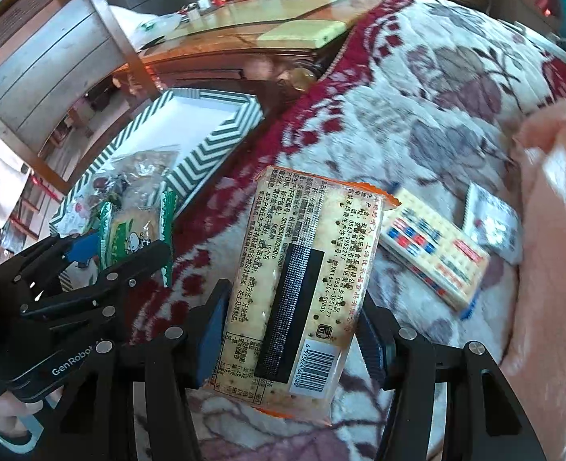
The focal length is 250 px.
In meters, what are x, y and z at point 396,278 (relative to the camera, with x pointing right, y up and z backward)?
(0.087, -0.037, -0.175)

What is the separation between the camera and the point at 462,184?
20.9cm

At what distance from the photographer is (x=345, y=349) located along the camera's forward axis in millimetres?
93

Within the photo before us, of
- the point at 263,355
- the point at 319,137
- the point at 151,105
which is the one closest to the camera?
the point at 263,355

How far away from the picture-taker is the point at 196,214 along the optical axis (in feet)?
0.888

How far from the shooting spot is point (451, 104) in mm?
280

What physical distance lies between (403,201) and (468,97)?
10.53 inches

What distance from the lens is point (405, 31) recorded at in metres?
0.282

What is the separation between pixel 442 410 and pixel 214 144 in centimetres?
33.8

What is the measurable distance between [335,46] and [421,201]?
49.7 centimetres

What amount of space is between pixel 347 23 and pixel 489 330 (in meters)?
0.675

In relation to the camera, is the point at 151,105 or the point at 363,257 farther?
the point at 151,105

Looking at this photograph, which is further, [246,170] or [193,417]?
[246,170]

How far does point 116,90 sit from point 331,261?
9.252 feet

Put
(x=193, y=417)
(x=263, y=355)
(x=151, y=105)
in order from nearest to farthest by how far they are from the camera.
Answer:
(x=263, y=355) < (x=193, y=417) < (x=151, y=105)

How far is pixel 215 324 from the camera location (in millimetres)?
87

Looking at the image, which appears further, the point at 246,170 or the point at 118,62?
the point at 118,62

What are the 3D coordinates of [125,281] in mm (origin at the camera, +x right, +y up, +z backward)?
(-88, -28, -117)

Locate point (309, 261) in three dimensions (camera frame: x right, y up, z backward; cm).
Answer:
(1.1, -1.2, -9.8)

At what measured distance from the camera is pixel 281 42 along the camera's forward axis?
43.7 centimetres

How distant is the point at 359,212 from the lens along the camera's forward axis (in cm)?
9.9

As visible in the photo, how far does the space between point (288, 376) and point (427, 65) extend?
43.7cm

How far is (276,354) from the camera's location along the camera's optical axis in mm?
93
